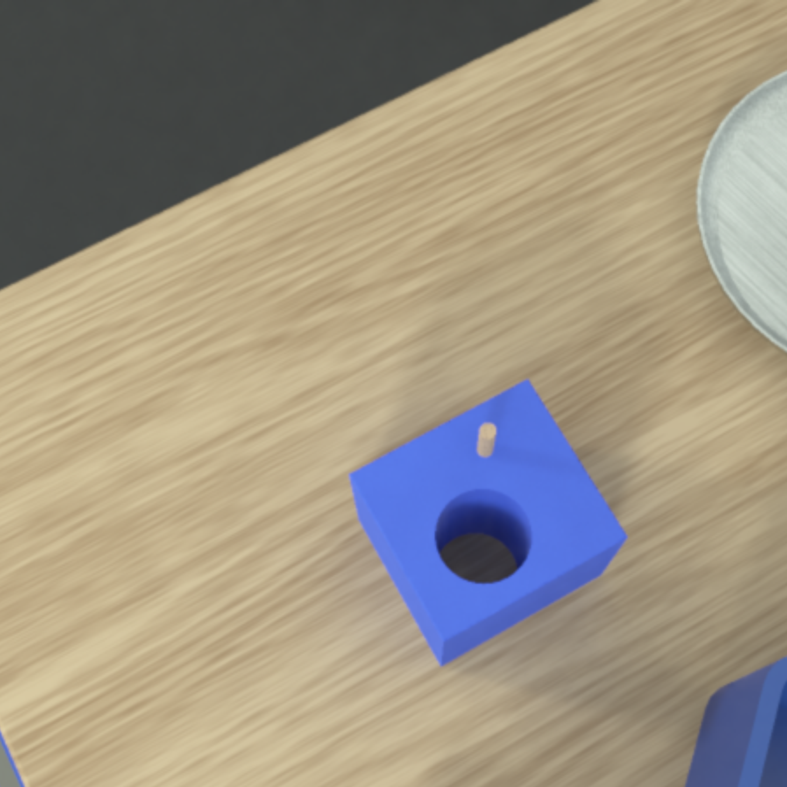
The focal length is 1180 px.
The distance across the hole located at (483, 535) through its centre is 3 cm.
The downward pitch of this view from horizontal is 70°.
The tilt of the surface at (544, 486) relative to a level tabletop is 0°.
